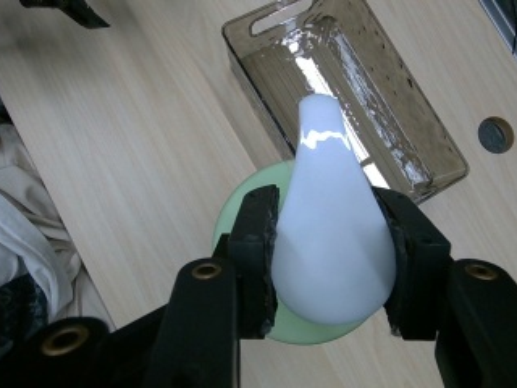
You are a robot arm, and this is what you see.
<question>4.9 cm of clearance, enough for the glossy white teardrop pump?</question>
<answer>yep</answer>
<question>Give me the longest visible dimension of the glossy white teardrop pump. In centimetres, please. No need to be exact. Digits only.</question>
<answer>5</answer>
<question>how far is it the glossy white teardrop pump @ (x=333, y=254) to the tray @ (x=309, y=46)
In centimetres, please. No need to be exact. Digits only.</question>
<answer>41</answer>
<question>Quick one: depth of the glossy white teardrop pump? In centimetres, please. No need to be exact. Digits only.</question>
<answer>9</answer>
